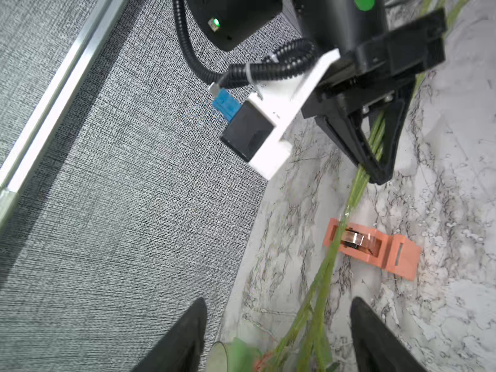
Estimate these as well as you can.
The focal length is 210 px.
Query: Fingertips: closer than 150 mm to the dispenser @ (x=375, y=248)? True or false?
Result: false
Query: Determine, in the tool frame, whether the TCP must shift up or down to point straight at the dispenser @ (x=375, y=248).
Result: down
